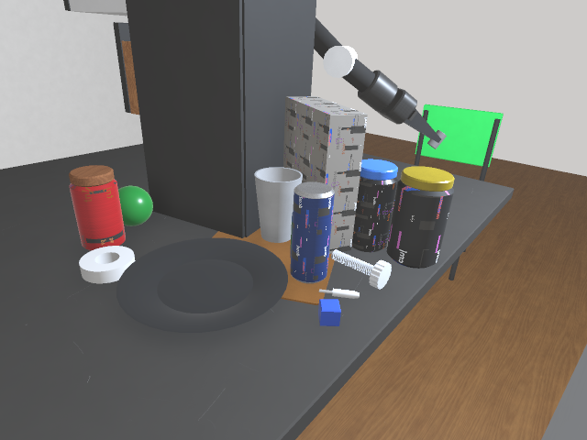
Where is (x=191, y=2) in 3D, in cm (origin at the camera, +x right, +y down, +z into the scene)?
(-14.2, -30.1, 53.7)

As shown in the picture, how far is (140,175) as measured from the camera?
0.921 meters

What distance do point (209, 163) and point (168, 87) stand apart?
133mm

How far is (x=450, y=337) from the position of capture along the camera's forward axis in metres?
1.715

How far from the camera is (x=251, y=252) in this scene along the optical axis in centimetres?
58.7

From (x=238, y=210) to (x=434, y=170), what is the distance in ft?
1.024

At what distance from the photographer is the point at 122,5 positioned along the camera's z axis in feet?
2.035

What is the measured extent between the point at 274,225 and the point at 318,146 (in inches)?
5.86

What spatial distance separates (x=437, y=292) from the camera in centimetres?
202.0

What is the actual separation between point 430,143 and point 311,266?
48.4cm

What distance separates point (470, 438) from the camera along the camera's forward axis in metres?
1.279

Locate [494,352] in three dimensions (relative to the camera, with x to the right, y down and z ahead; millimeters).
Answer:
(853, 561, 1644)

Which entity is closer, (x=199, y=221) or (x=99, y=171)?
(x=99, y=171)

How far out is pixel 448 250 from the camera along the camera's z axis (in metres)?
0.650

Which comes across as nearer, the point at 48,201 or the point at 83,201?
the point at 83,201

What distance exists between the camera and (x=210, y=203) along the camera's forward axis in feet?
2.158

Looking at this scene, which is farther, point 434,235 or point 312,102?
point 312,102
